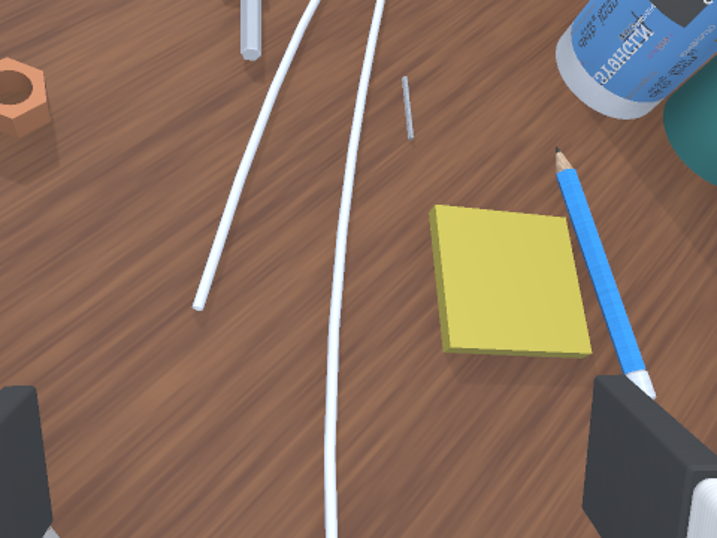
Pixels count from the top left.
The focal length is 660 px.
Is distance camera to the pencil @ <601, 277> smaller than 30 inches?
Yes.

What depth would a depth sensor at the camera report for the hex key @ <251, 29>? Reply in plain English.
About 12.0 inches from the camera.

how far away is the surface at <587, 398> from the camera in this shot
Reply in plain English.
Depth: 11.4 inches.

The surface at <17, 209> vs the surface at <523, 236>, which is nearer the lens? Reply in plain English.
The surface at <17, 209> is in front.

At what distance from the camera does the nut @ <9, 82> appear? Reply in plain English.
Close to 10.3 inches.

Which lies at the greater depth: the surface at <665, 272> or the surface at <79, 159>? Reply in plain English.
I'd go with the surface at <665, 272>.

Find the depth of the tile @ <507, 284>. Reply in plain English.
Roughly 11.5 inches from the viewpoint.

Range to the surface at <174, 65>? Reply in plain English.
11.7 inches or so.

